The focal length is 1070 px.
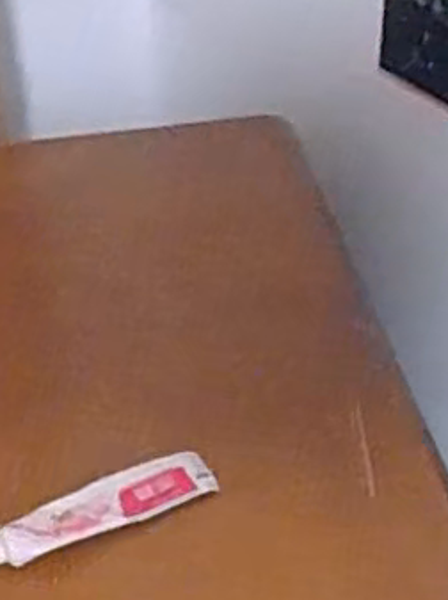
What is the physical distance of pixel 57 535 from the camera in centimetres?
45.7

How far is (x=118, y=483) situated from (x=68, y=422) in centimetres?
31.3

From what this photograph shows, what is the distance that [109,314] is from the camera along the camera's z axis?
0.769 m

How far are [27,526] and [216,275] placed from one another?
1.012 feet

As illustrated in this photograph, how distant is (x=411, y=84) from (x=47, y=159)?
0.838 ft

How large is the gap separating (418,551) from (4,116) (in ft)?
2.100

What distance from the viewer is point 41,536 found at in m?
0.454

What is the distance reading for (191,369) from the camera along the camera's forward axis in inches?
30.28

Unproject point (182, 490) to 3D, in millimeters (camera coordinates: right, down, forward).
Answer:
(-19, 87, 484)

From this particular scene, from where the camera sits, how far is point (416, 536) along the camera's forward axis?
18.32 inches

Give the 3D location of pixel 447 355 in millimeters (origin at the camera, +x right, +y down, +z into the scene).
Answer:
(190, 47, 916)

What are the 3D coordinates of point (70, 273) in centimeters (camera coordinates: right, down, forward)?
(-10.9, -1.9, 75.8)

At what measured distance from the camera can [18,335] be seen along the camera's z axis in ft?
2.594

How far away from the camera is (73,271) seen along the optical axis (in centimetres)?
75.7

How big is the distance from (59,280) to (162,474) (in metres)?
0.306

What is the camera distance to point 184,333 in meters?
0.758

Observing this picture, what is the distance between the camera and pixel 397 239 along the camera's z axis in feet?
2.915
